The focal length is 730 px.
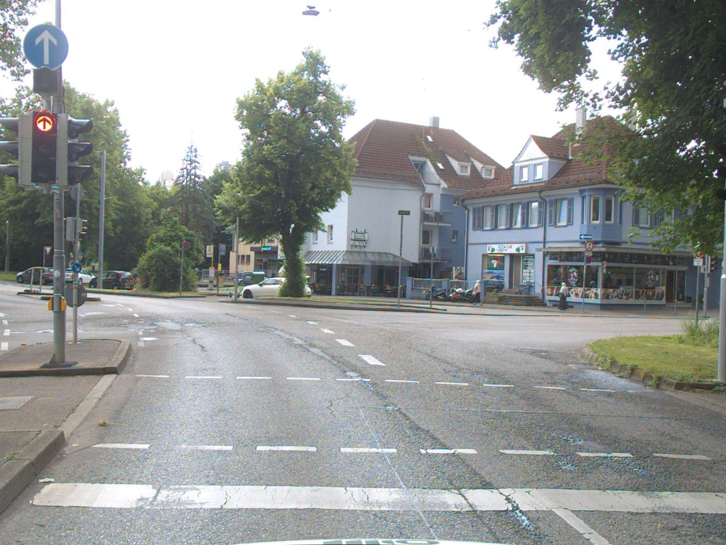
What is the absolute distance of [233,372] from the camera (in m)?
10.6

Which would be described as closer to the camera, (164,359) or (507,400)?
(507,400)

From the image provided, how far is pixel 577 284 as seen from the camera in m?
49.7

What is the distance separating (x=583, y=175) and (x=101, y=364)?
3982 centimetres

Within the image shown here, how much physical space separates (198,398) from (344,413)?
72.7 inches

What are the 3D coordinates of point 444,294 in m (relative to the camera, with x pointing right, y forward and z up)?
(5.59, 50.12, -1.46)

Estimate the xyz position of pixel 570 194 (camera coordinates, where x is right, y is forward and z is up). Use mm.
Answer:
(12988, 46172, 4678)

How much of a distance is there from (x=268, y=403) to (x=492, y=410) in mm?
2557

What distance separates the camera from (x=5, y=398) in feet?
27.4

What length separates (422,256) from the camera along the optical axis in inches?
2309

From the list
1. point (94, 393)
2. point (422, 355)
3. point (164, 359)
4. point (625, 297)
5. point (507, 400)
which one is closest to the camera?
point (94, 393)

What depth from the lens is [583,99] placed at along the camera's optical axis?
17.2 meters

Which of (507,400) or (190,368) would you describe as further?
(190,368)

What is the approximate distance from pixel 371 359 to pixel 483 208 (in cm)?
4235

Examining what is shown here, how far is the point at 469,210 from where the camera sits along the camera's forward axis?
55.1 meters

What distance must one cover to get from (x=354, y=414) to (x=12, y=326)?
1381cm

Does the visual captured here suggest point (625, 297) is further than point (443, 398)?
Yes

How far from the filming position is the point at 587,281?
159 ft

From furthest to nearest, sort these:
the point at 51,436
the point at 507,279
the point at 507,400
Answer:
the point at 507,279
the point at 507,400
the point at 51,436

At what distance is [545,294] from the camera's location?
4781 centimetres

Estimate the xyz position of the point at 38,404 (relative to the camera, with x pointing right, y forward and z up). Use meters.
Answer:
(-3.49, 7.78, -1.35)

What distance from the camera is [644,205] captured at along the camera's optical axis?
1809 cm

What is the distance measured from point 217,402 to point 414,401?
7.51ft
